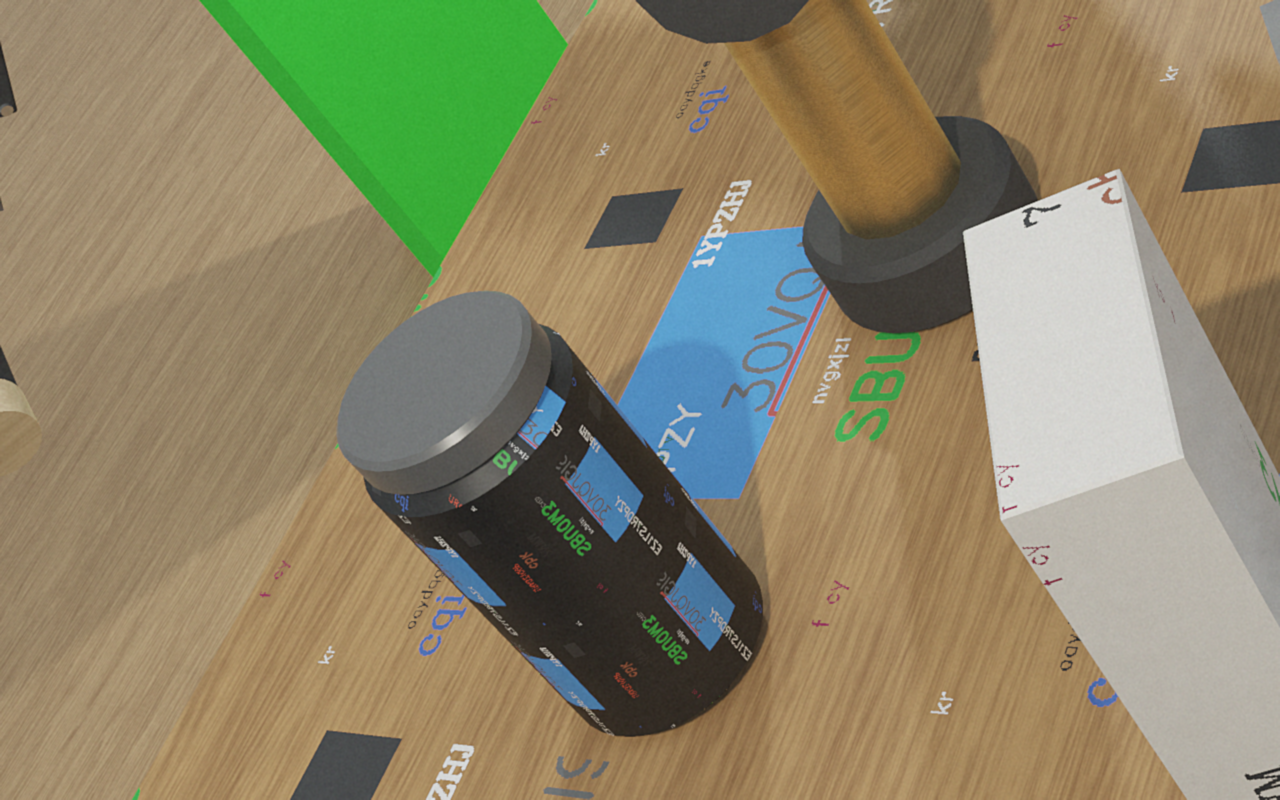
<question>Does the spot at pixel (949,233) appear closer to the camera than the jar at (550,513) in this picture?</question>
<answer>no</answer>
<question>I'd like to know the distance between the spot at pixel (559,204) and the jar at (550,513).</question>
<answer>33.8 centimeters</answer>
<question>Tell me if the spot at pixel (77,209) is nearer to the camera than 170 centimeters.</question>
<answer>no</answer>
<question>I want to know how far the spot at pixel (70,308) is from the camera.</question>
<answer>268.3 centimeters</answer>
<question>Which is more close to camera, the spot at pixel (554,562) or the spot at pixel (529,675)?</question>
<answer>the spot at pixel (554,562)</answer>
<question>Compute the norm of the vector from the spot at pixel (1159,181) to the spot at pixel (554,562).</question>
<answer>26.6 centimeters</answer>
